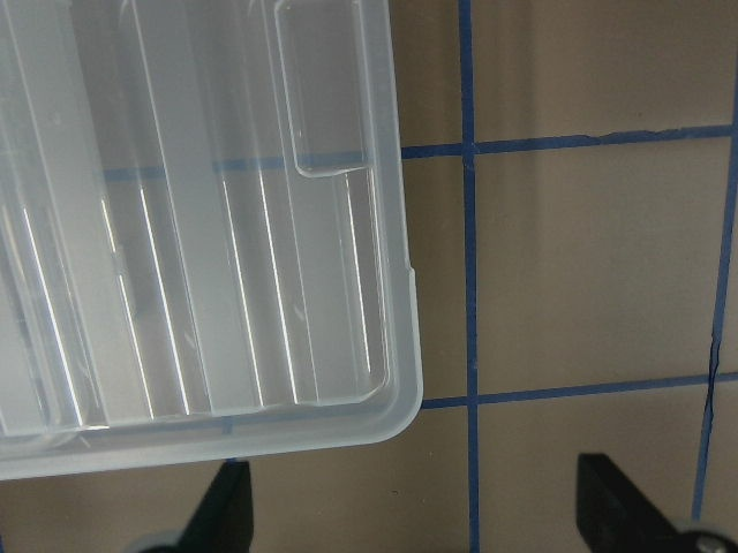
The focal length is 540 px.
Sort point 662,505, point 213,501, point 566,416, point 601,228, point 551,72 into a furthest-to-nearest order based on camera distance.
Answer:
point 662,505 → point 566,416 → point 601,228 → point 551,72 → point 213,501

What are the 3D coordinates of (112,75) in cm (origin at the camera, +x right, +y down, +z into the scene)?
(-20.9, -16.2, 43.1)

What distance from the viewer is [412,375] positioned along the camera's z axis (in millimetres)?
297

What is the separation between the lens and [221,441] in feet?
1.083

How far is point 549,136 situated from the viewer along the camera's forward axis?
46.0cm

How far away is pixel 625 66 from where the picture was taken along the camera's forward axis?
0.448m

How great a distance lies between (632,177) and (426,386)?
266mm

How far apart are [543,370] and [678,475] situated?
198mm

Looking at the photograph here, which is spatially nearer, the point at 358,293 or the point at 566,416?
the point at 358,293

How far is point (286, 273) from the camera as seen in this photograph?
0.481 m

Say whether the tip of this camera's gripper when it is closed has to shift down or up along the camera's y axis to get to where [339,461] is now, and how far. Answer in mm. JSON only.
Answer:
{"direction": "down", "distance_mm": 127}

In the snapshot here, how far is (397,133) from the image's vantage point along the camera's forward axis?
26.2 centimetres

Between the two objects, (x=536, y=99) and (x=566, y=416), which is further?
(x=566, y=416)

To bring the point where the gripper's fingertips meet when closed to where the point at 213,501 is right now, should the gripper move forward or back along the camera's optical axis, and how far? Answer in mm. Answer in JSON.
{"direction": "back", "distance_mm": 38}

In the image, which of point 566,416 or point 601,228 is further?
point 566,416

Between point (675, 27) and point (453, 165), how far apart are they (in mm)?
213

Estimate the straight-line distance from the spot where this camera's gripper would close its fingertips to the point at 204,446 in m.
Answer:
0.210

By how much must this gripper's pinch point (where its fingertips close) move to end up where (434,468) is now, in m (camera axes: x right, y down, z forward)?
(0.051, 0.136, 0.381)

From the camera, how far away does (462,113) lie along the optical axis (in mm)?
452

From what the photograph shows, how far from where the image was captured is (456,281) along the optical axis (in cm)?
49.0

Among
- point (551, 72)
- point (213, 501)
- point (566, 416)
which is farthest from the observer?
point (566, 416)

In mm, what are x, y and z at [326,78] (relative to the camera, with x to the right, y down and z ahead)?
(-37, -162, 440)

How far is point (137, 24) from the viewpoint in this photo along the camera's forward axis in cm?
42.2

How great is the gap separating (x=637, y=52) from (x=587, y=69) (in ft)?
0.142

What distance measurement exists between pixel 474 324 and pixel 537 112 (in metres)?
0.195

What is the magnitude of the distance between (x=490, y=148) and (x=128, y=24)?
1.015 ft

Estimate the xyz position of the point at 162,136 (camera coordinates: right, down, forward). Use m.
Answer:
(-0.174, -0.116, 0.445)
